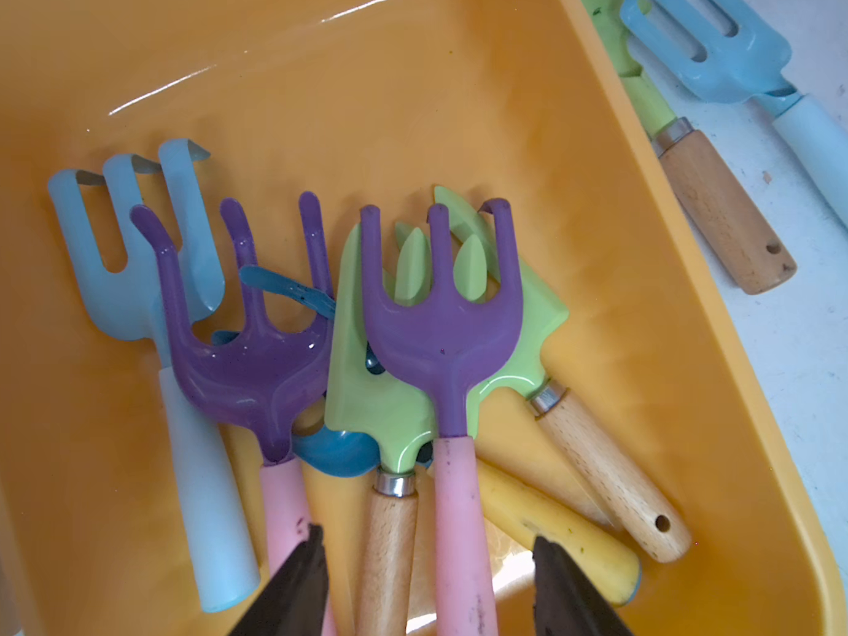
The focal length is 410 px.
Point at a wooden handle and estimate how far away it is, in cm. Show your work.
Position in the image: (720, 207)
Edges: (674, 144), (775, 285)
Size in pixels = √((775 − 674)² + (285 − 144)²) = 173 px
True size ≈ 8.0 cm
Distance from the camera = focal length × true size ÷ size in pixels = 410 × 8.0 ÷ 173 = 19.0 cm
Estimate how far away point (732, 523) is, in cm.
16.0
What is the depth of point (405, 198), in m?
0.213
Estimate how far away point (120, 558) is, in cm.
16.1
